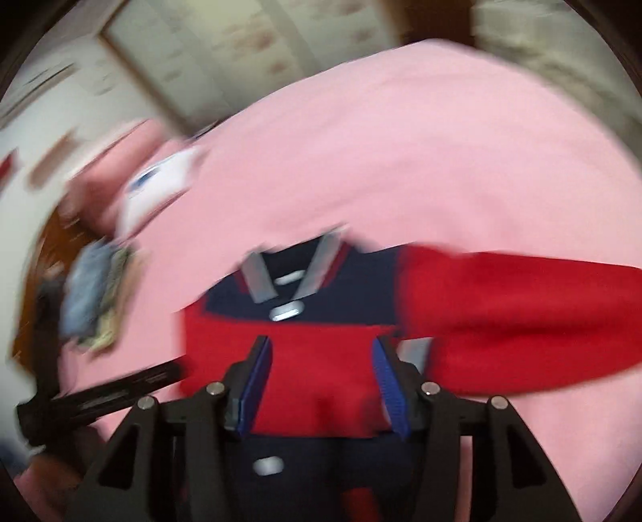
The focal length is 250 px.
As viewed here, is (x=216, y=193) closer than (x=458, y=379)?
No

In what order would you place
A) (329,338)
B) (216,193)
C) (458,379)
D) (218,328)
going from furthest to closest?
(216,193), (218,328), (329,338), (458,379)

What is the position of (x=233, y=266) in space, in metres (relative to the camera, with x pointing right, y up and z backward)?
(-0.132, 0.015, -0.354)

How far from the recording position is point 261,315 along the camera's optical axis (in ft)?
0.82

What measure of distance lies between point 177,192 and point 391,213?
0.80 meters

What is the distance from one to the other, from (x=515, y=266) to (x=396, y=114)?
384mm

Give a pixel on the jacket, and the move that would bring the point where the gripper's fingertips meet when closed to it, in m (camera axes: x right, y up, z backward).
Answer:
(321,361), offset (-0.001, -0.034, -0.065)

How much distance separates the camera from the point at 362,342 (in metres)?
0.19

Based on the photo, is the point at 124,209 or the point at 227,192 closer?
the point at 227,192

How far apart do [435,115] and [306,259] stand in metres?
0.34

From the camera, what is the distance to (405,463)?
0.410ft

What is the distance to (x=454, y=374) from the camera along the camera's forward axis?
141mm

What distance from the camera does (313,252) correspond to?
0.27 meters

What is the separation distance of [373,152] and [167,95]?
2.38 meters

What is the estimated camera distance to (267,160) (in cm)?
51.6

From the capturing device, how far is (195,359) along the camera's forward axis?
0.25 meters

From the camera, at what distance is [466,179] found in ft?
0.77

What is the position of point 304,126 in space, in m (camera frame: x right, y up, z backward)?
(-0.042, 0.379, -0.543)
